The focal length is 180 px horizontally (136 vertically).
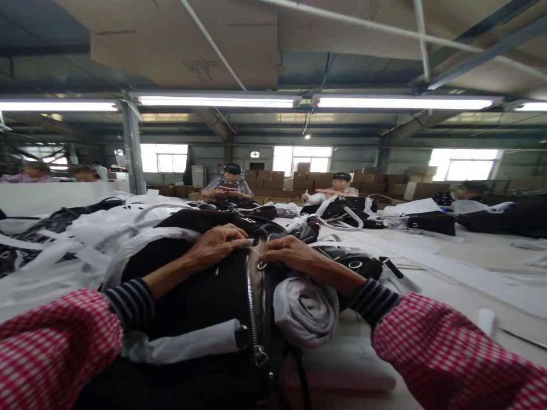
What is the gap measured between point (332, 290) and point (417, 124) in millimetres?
6563

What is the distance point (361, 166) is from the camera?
7089mm

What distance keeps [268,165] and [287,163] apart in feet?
2.479

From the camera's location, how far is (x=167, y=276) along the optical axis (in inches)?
8.87

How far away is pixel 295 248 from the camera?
11.56 inches

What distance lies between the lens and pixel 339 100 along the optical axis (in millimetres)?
1221

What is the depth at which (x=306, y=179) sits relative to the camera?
6013mm

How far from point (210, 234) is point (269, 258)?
0.115 meters

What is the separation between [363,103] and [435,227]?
48.06 inches

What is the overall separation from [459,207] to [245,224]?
7.048 ft

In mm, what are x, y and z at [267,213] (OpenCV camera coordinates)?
(-45, 68, 1143)

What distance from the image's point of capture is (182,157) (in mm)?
7508

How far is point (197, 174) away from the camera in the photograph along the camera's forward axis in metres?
6.699

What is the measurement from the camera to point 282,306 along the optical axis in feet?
0.726

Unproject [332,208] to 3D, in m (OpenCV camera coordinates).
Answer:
(0.405, 0.034, 1.274)

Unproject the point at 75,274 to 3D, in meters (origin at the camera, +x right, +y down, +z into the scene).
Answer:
(-0.485, 0.227, 0.399)

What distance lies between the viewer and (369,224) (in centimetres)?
111.7
